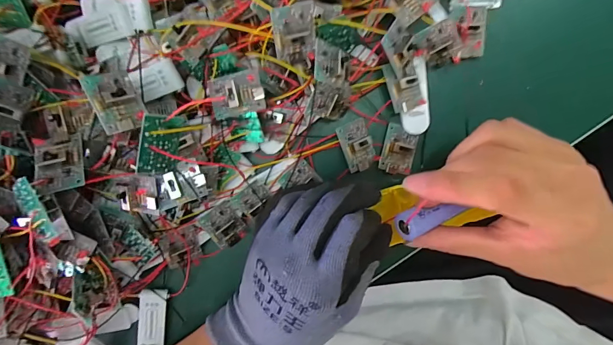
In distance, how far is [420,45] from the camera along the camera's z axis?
0.24 metres

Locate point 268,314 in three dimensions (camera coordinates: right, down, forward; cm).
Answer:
(-2.4, 8.8, 21.8)

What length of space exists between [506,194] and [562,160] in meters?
0.06

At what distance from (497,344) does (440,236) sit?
0.671ft

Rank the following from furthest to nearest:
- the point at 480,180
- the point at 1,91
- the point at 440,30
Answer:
the point at 440,30
the point at 1,91
the point at 480,180

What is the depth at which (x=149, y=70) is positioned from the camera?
218 millimetres

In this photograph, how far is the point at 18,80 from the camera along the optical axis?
0.20 metres

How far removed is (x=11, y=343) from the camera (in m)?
0.23

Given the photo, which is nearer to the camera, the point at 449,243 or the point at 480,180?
the point at 480,180

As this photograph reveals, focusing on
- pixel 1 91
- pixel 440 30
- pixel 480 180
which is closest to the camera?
pixel 480 180

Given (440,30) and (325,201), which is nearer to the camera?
(325,201)

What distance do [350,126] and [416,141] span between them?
0.173ft

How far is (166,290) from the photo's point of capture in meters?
0.28

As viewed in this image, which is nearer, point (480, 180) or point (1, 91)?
point (480, 180)

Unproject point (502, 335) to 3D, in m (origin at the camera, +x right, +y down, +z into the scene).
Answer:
(0.197, 0.164, 0.352)

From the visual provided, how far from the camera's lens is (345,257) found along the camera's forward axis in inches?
7.79

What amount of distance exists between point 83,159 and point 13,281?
8.3cm

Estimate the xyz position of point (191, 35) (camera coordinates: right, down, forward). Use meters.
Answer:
(-0.070, -0.083, 0.213)

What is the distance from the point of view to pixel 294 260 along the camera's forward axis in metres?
0.20

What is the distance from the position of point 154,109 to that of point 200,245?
0.11 m

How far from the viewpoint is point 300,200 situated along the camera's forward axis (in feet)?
0.74

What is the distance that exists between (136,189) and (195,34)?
0.333 feet

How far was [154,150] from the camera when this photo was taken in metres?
0.20
